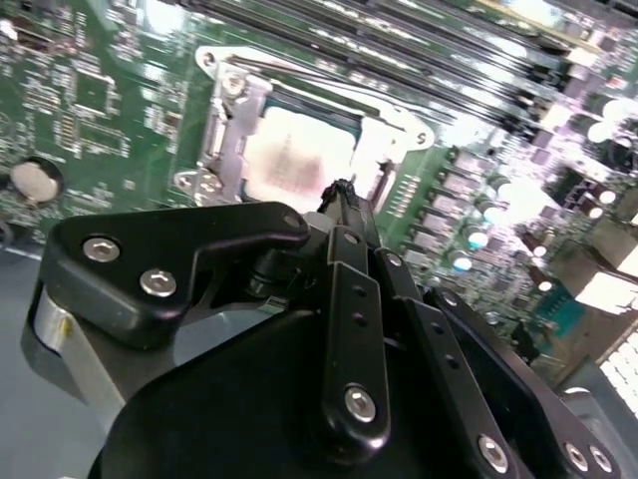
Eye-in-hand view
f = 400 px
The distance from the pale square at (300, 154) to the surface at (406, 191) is 5.3 centimeters.
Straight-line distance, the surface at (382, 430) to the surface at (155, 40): 16.3 centimeters.
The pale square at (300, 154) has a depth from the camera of 17.0 centimeters.
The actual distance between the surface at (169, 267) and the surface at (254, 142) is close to 10.2 centimeters.
